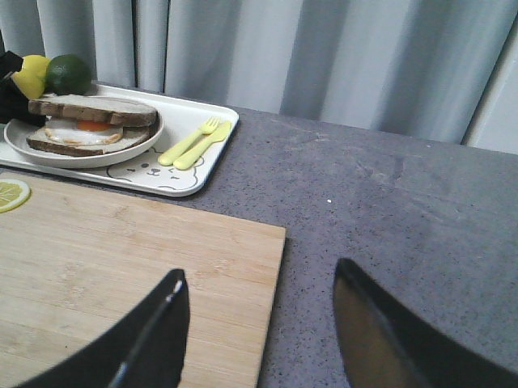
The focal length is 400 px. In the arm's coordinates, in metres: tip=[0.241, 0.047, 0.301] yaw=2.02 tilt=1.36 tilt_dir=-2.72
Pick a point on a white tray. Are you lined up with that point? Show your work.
White tray: at (141, 173)
Where the gripper would land if lowered straight down: below the picture
Offset right in the picture ≈ -0.136 m
Offset up in the picture ≈ 0.353 m
Picture right, in the arm's axes = (cos(yaw), sin(yaw)) = (cos(2.02), sin(2.02)) = (-0.434, 0.901)
Picture up, in the arm's axes = (-sin(yaw), cos(yaw)) = (-0.901, -0.434)
Move = offset right × picture right + offset up × picture up = -0.136 × (-0.434, 0.901) + 0.353 × (-0.901, -0.434) = (-0.259, -0.276) m
New position = tip + move = (0.241, 0.047) + (-0.259, -0.276) = (-0.018, -0.229) m
Length of the move = √((-0.259)² + (-0.276)²) = 0.378 m
Lined up (within 0.02 m)? 0.378 ≥ 0.02, so no
